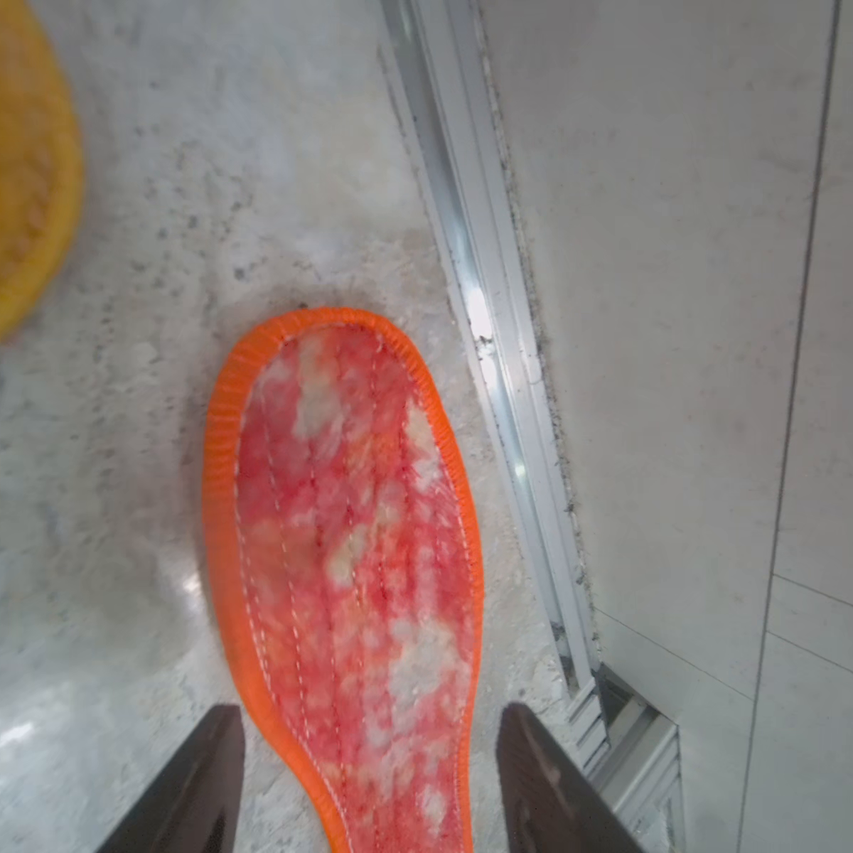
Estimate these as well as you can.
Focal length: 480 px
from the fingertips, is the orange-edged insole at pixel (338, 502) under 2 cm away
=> No.
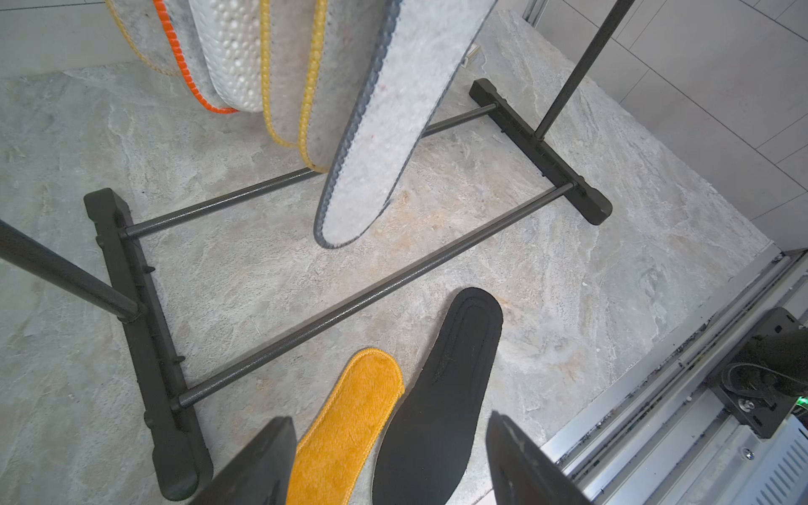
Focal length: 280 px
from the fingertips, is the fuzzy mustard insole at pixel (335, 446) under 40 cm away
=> Yes.
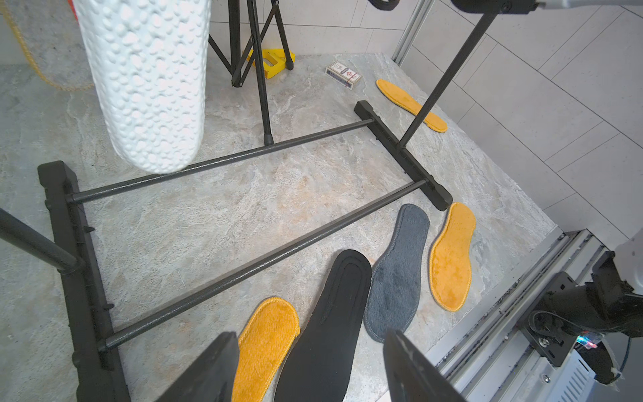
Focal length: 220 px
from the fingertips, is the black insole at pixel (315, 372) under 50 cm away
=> Yes.
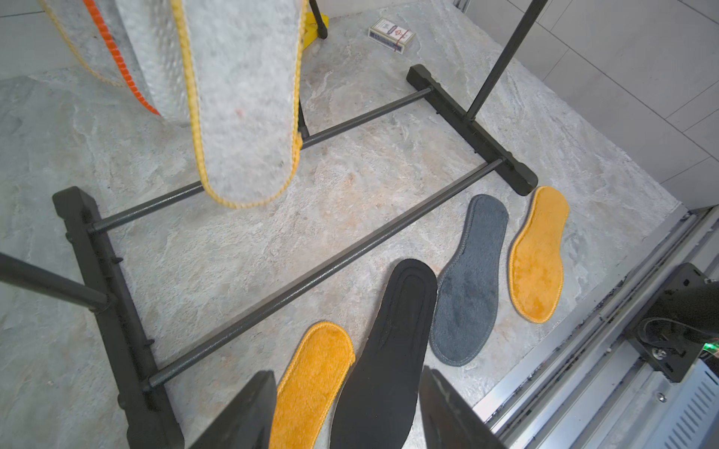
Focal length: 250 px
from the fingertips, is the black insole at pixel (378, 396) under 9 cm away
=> No.
